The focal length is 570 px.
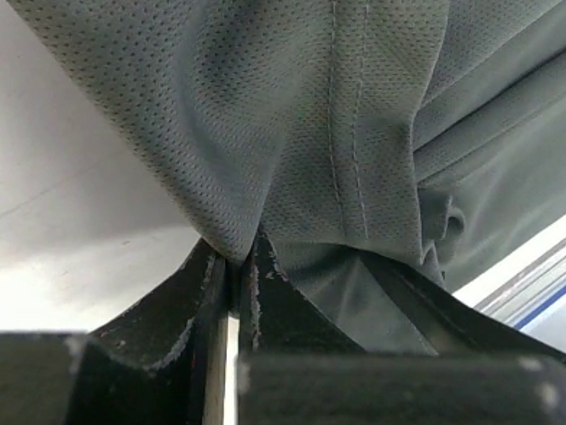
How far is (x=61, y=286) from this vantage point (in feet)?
0.470

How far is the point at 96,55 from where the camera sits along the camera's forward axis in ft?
0.294

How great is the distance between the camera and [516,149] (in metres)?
0.205

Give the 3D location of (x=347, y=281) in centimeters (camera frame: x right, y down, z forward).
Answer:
(2.2, 2.3, 19.7)

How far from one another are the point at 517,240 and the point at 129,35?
225 millimetres

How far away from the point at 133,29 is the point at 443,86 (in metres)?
0.092

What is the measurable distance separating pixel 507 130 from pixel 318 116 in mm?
86

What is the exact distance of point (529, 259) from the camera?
0.325 meters

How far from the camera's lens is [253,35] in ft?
0.358

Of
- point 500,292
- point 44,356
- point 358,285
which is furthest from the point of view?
point 500,292

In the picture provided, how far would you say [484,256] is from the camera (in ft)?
0.843

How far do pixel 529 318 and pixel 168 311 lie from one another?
0.366 meters

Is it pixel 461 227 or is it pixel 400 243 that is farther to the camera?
pixel 461 227

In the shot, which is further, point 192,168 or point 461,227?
point 461,227

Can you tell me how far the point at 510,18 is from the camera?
0.145 metres

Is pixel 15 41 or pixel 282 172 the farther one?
pixel 282 172

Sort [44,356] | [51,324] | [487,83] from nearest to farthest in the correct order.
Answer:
[44,356] → [51,324] → [487,83]

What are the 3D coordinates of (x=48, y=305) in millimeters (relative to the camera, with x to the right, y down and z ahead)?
(-60, 24, 145)

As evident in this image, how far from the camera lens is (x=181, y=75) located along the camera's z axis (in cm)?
10.1

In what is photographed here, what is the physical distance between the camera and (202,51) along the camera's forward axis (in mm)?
105

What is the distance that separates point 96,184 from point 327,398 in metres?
0.105

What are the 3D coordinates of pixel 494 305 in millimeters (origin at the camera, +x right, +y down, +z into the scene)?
(127, 56, 349)

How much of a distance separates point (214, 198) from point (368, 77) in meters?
0.044
